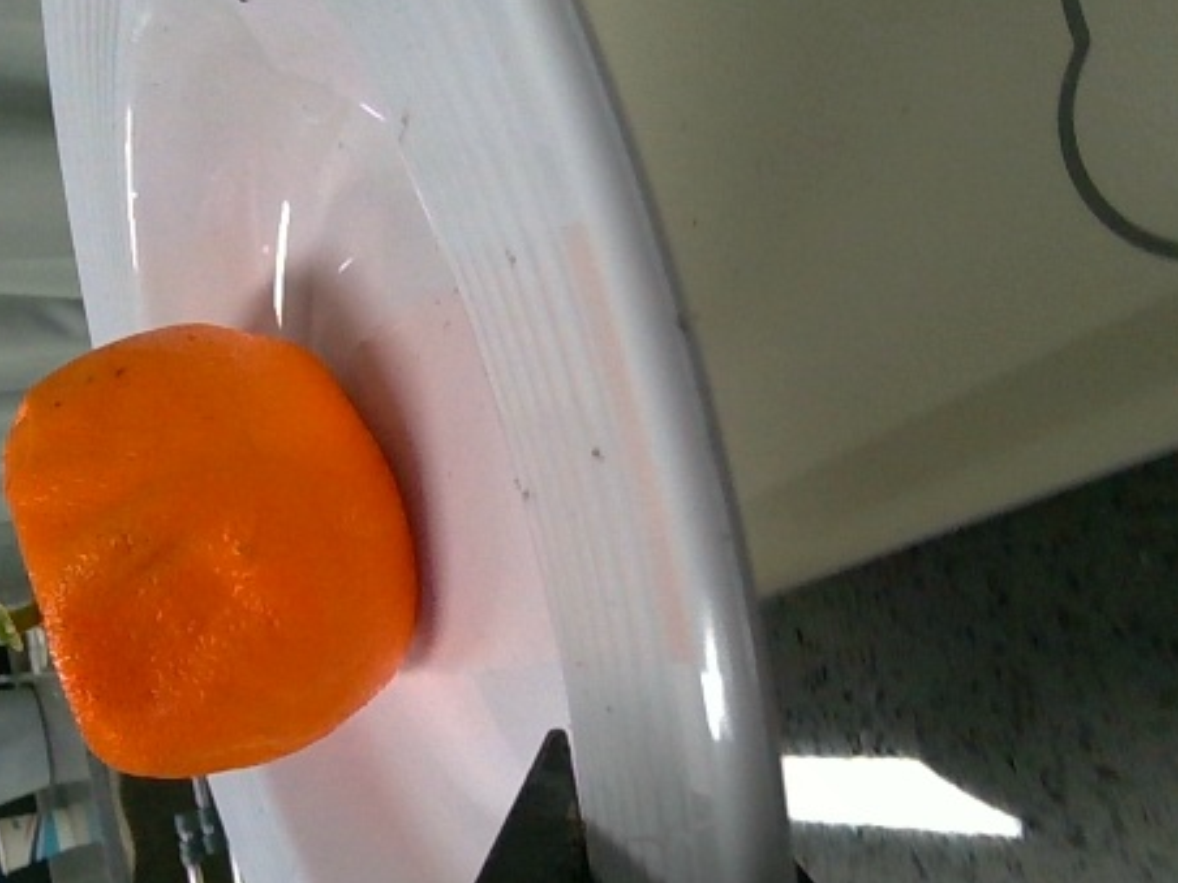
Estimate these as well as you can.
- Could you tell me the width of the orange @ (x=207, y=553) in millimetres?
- 52 millimetres
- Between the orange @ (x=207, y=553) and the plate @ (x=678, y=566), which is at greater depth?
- the orange
